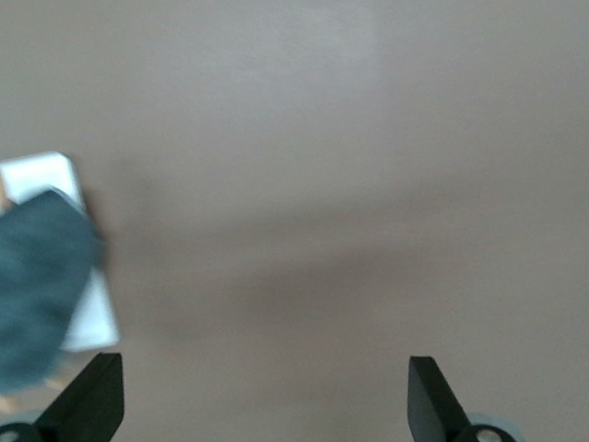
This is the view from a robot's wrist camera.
Q1. which way to nudge the arm for the towel near (14, 301), left or right
A1. left

Q2. Teleop check — nudging the hand 10 centimetres forward, would it still be short of the towel near (14, 301)?
A2. yes

